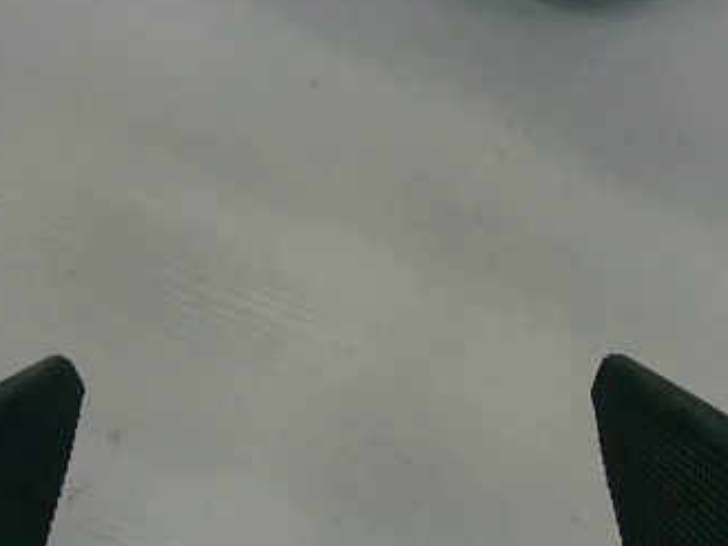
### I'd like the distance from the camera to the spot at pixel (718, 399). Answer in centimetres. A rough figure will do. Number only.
39

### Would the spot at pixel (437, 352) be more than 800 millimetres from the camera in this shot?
nope

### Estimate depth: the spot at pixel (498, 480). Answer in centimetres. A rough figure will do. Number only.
35

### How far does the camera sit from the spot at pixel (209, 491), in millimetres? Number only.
311

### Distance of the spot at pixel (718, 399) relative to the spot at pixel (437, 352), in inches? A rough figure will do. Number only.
6

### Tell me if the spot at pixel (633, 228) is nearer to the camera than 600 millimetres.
yep

